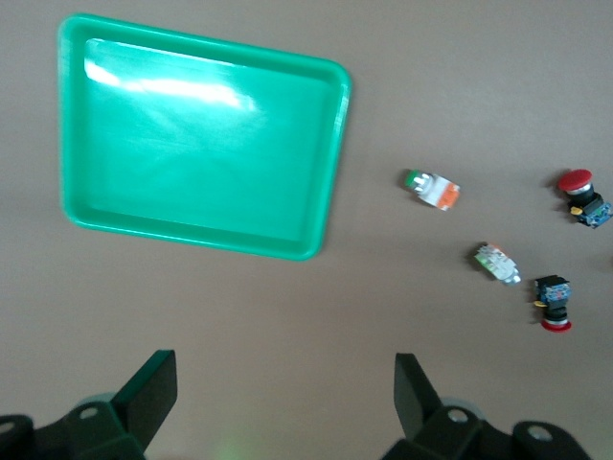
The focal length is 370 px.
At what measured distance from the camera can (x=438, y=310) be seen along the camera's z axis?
0.562 metres

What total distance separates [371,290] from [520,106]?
1.037 ft

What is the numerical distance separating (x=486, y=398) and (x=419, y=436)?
0.625 meters

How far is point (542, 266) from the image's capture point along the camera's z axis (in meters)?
0.547

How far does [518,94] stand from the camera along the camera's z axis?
47.2 centimetres

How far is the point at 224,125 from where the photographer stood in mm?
471

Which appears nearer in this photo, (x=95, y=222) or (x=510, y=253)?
(x=95, y=222)

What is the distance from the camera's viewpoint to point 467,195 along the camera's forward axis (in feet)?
1.674

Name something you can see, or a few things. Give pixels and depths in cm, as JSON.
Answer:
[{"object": "green tray", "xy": [192, 235], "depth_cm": 49.6}]

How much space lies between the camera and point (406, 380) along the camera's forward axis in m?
0.129

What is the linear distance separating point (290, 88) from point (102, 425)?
0.432m

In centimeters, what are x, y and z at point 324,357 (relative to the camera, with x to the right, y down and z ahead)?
(2.3, 19.3, 57.8)

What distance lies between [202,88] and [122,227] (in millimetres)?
207

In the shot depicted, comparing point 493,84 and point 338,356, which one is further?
point 338,356

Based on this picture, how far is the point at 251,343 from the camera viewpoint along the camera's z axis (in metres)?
0.566

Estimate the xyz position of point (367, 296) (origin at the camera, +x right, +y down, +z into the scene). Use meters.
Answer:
(0.085, 0.092, 0.550)

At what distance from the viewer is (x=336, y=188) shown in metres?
0.500

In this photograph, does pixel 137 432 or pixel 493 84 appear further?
pixel 493 84
